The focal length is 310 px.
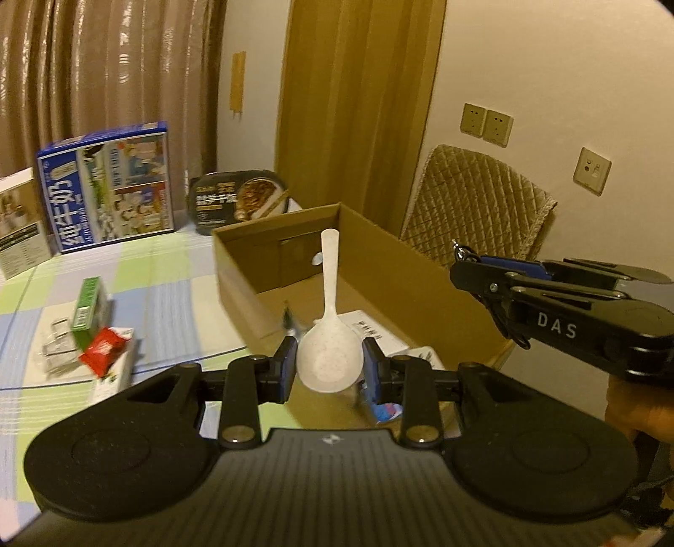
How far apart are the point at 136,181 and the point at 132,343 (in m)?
0.322

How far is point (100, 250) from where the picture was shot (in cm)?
50.8

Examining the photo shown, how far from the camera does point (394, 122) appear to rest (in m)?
0.848

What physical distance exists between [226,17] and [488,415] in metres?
1.533

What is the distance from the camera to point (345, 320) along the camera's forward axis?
1.353 feet

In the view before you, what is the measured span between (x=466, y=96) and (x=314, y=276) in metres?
0.692

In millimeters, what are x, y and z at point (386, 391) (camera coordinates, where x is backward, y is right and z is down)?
(-102, 19, 42)

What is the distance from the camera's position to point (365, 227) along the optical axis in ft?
1.479

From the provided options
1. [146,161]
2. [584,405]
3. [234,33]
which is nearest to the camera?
[146,161]

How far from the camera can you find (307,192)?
0.837 meters

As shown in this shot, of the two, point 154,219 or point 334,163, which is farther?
point 334,163

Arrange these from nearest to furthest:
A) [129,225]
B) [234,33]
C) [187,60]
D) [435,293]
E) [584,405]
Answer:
1. [435,293]
2. [129,225]
3. [584,405]
4. [234,33]
5. [187,60]

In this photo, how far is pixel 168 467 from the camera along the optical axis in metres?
0.045

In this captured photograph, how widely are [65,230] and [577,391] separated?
4.179 ft

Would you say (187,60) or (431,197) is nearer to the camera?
(431,197)

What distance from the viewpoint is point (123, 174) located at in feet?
1.551

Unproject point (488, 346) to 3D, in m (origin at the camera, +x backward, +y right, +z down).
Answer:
(-0.323, 0.180, 0.090)

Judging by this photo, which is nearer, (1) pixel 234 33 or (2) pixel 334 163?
(2) pixel 334 163

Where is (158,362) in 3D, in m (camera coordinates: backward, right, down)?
(-0.343, -0.221, 0.120)

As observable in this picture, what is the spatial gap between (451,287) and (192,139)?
1333mm

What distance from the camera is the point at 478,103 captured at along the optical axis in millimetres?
721

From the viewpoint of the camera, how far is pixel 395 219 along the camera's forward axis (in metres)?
1.077

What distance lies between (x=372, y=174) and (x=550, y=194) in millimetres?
518
